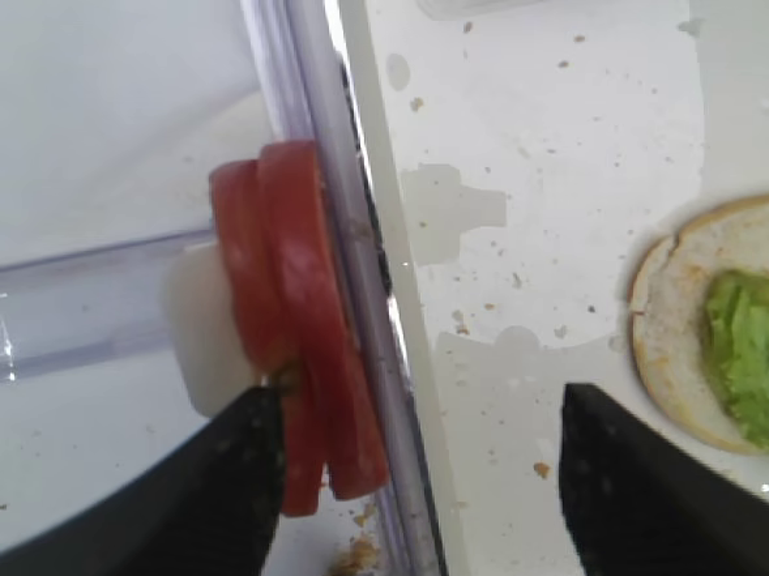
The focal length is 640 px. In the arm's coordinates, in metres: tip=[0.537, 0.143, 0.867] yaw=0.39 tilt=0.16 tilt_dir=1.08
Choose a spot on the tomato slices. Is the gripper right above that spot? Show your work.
Tomato slices: at (294, 328)
Where the gripper would land: (386, 300)
Gap right in the image ≈ -0.026 m
Gap up in the image ≈ 0.012 m, ignoring height (the point only appears below the landing spot because of the viewpoint)
Image right, in the arm's axes = (cos(yaw), sin(yaw)) = (cos(0.39), sin(0.39)) = (0.925, 0.380)
Image up, in the arm's axes = (-sin(yaw), cos(yaw)) = (-0.380, 0.925)
Move = gap right * image right + gap up * image up = -0.026 * (0.925, 0.380) + 0.012 * (-0.380, 0.925) = (-0.029, 0.001) m
New position = tip + move = (0.537, 0.143) + (-0.029, 0.001) = (0.508, 0.144) m
Length of the move = sqrt((-0.029)^2 + 0.001^2) = 0.029 m
Lined up (within 0.02 m)? 0.029 >= 0.02, so no
